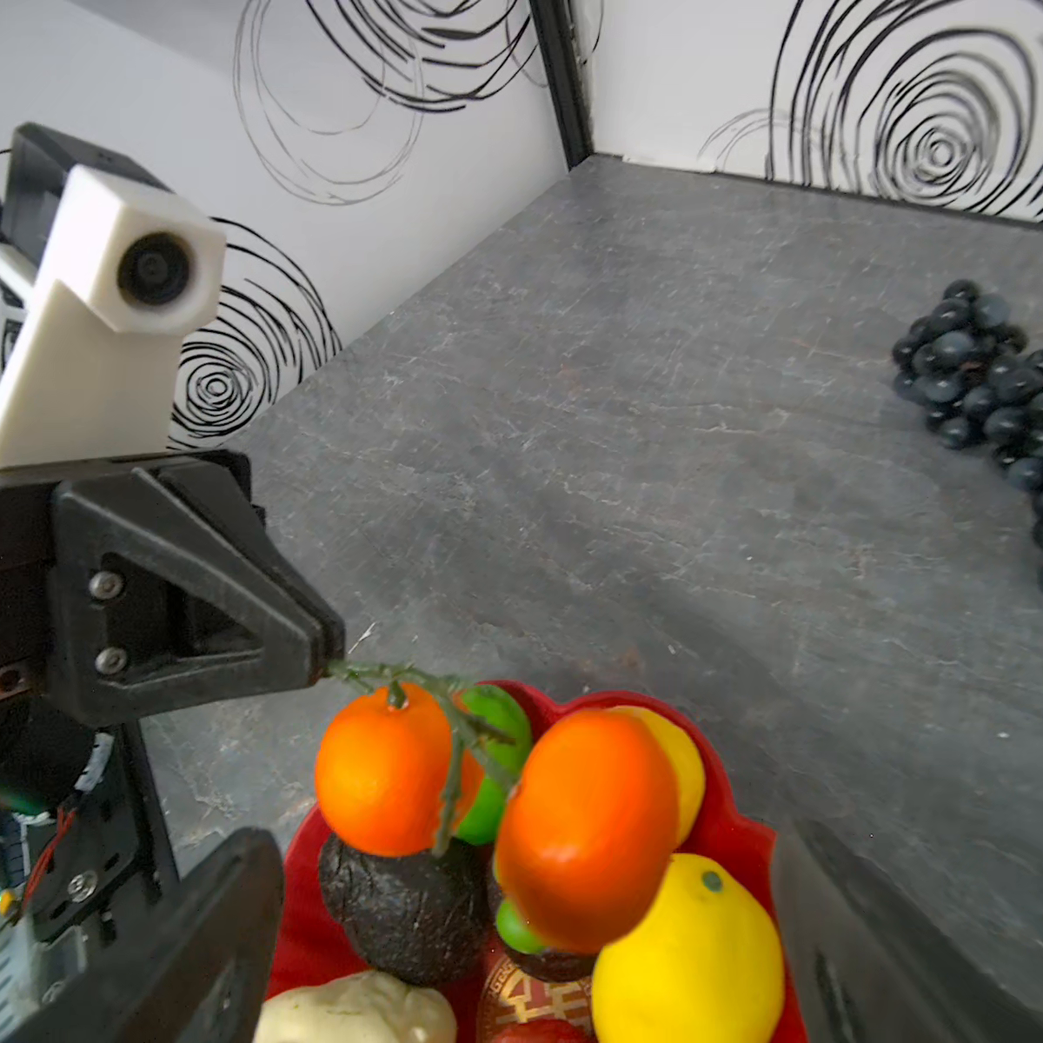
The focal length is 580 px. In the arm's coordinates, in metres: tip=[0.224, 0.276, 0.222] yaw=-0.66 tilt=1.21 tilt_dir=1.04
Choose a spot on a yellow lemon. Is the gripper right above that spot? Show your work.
Yellow lemon: at (691, 983)
Where the gripper would land: (644, 956)
Error right in the image ≈ 0.014 m
Error up in the image ≈ -0.007 m
Image right, in the arm's axes = (cos(yaw), sin(yaw)) = (cos(-0.66), sin(-0.66)) = (0.790, -0.613)
Image up, in the arm's axes = (-sin(yaw), cos(yaw)) = (0.613, 0.790)
Move = error right · image right + error up · image up = 0.014 · (0.790, -0.613) + (-0.007) · (0.613, 0.790) = (0.007, -0.014) m
Goal = tip + move = (0.224, 0.276) + (0.007, -0.014) = (0.231, 0.262) m
Distance to move = √(0.007² + (-0.014)²) = 0.016 m
Lined up (within 0.02 m)? 0.016 < 0.02, so yes
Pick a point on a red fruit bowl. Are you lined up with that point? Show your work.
Red fruit bowl: at (737, 841)
Where the gripper would land: (644, 956)
Error right in the image ≈ 0.037 m
Error up in the image ≈ 0.037 m
Image right, in the arm's axes = (cos(yaw), sin(yaw)) = (cos(-0.66), sin(-0.66)) = (0.790, -0.613)
Image up, in the arm's axes = (-sin(yaw), cos(yaw)) = (0.613, 0.790)
Move = error right · image right + error up · image up = 0.037 · (0.790, -0.613) + 0.037 · (0.613, 0.790) = (0.052, 0.007) m
Goal = tip + move = (0.224, 0.276) + (0.052, 0.007) = (0.276, 0.283) m
Distance to move = √(0.052² + 0.007²) = 0.052 m
Lined up (within 0.02 m)? 0.052 ≥ 0.02, so no
